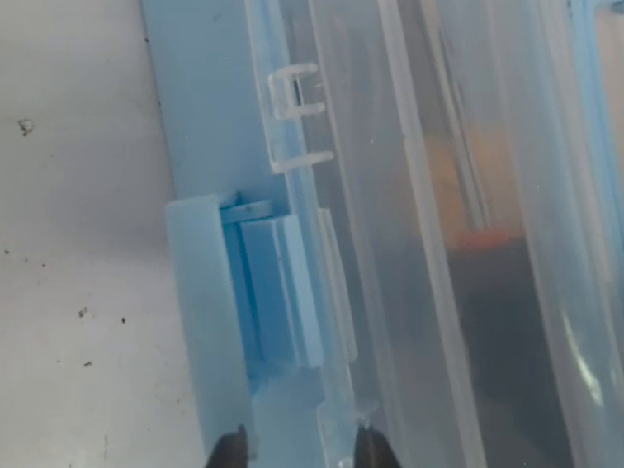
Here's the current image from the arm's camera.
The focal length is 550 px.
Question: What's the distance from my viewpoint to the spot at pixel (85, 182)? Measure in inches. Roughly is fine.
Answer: 7 in or so.

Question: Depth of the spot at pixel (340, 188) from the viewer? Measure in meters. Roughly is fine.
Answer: Roughly 0.12 m from the viewpoint.

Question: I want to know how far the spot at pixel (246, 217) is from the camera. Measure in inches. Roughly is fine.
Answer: Close to 5 in.

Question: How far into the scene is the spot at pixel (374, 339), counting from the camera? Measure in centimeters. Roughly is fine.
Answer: It's roughly 12 cm from the lens.

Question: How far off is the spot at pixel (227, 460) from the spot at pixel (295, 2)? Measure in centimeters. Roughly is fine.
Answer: I'd say 9 cm.

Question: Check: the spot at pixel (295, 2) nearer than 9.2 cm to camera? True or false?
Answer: False

